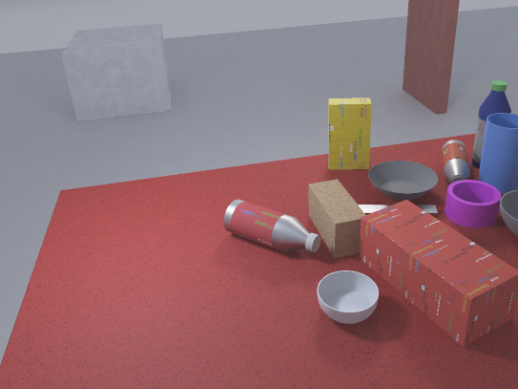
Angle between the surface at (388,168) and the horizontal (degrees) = 52
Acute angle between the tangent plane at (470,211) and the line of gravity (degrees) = 0
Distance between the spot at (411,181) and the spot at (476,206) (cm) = 18.6
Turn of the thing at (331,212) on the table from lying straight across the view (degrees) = 77
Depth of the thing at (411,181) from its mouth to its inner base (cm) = 3.3
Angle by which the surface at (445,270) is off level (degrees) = 0
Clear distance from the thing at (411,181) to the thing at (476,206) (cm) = 2.8
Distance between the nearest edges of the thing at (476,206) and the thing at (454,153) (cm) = 1.8
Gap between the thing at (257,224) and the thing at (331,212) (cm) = 1.8
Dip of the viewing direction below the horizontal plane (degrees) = 31
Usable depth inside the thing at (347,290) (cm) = 2.8
